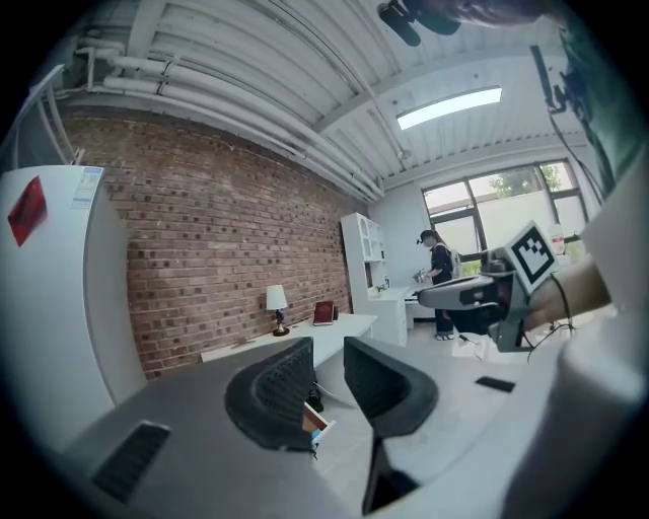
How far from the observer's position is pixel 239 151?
110.3 centimetres

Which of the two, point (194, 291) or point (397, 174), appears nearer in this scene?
point (194, 291)

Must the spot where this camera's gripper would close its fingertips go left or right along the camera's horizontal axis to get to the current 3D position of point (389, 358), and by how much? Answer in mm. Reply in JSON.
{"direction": "right", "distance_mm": 27}

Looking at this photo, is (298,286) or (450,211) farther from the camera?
(450,211)

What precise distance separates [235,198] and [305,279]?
966mm

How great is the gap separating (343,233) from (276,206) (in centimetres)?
98.9

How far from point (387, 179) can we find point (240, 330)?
327.3 cm

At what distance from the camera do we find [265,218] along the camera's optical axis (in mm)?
1253

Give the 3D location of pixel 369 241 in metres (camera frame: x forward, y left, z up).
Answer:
(2.051, -0.601, 0.261)

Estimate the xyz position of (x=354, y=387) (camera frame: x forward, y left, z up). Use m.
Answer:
(0.089, -0.020, -0.091)

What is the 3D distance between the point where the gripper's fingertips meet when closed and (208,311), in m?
1.079

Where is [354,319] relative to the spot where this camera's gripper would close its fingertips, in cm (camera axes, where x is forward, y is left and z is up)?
(112.8, -23.3, -45.1)

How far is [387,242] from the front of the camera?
2.796m

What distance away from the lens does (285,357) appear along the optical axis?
0.077m

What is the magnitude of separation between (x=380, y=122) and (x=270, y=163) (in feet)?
4.762

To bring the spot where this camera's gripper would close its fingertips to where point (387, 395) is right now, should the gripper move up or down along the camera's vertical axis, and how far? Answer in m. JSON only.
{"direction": "down", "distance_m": 0.018}

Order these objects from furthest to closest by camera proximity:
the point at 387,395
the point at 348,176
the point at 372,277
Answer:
the point at 372,277, the point at 348,176, the point at 387,395

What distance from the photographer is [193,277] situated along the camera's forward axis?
78.0 centimetres

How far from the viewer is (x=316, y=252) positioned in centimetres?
168.7

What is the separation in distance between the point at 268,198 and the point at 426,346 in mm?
2483

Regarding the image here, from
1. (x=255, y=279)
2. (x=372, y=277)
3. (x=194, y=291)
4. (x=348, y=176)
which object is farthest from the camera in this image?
(x=372, y=277)

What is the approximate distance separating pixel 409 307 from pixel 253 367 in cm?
276.0

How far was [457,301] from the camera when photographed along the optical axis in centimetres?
15.9

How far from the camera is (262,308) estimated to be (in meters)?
1.113

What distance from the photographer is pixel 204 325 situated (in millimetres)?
777

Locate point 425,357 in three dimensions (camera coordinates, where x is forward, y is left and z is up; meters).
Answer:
(0.067, -0.055, -0.054)

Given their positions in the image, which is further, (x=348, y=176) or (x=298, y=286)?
(x=348, y=176)
